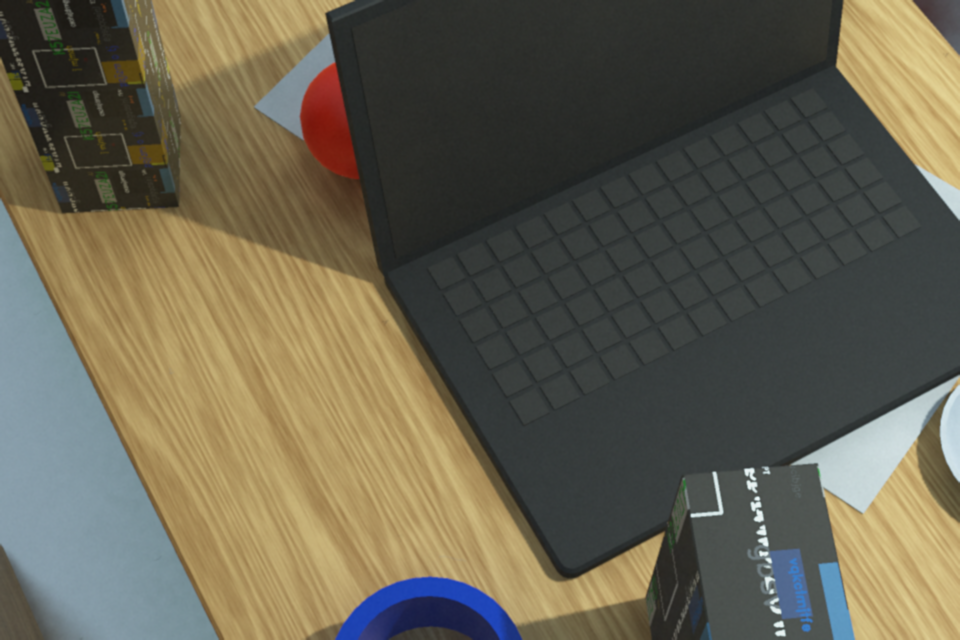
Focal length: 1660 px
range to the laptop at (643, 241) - 95.0 cm
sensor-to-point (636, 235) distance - 95.2 cm
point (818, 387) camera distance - 90.8 cm
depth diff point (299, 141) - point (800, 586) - 30.0 cm
